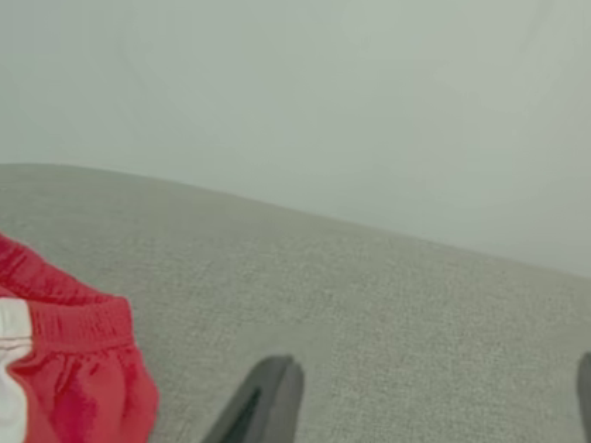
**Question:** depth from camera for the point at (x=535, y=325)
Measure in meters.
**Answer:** Approximately 0.326 m.

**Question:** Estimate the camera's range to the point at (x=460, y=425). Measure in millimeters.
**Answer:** Approximately 249 mm.

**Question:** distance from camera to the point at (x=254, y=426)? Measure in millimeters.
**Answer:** Approximately 91 mm.

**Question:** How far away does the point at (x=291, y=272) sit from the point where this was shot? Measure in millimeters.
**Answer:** Approximately 346 mm.

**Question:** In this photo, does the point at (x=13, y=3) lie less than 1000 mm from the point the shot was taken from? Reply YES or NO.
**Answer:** YES.

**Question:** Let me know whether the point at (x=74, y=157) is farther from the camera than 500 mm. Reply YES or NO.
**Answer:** YES.

